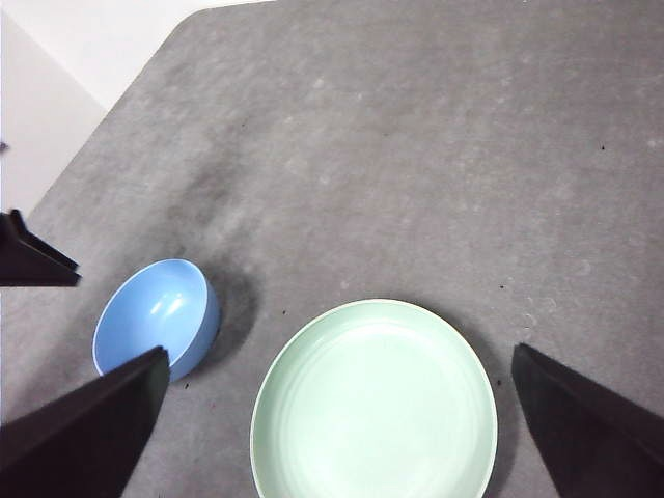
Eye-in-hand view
- the point at <3, 323> observed depth: 64.2 cm
- depth to the point at <557, 466>: 10.2 cm
- sensor-to-point at <516, 54> distance: 53.9 cm
- the point at <3, 323> to the point at <615, 237> straight line: 74.2 cm
- camera depth of the point at <203, 63>: 81.2 cm
- distance the point at <557, 466> to the point at <516, 54>: 53.6 cm
- deeper object, the point at <510, 128> vs the point at <466, 297>: the point at <510, 128>
